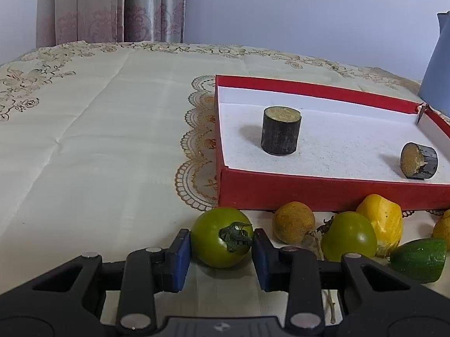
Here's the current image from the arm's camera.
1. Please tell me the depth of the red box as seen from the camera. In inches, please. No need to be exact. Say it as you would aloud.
Thirteen inches.
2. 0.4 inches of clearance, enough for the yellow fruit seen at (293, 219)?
No.
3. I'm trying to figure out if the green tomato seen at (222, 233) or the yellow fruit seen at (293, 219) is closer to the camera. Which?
The green tomato.
